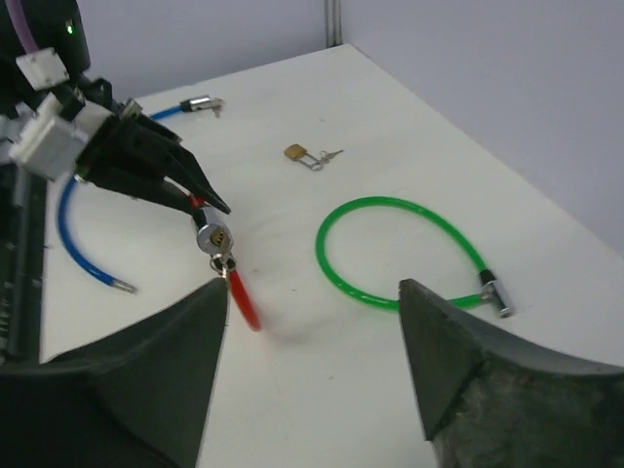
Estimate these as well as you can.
How far does point (35, 23) lie from the point of view of this shot?
A: 27.3 centimetres
B: 44.9 centimetres
A
Camera distance of point (204, 164)?
A: 44.4 centimetres
B: 65.8 centimetres
C: 29.9 centimetres
B
How much distance lies between point (512, 45) and point (13, 266), point to point?
A: 35.9 centimetres
B: 162.1 centimetres
C: 76.2 centimetres
C
how much further is point (507, 25) than point (200, 210) from the cam
A: 9.9 centimetres
B: 45.8 centimetres
C: 21.2 centimetres
C
Please report the distance between the lens and point (13, 266).
A: 222.5 centimetres
B: 53.1 centimetres
C: 108.7 centimetres
D: 455.3 centimetres
B
camera to point (389, 252) distance pls
A: 31.4 centimetres
B: 19.3 centimetres
C: 51.1 centimetres
C
I need to know if point (512, 45) is closer than 30 centimetres to the camera.
A: Yes
B: No
B
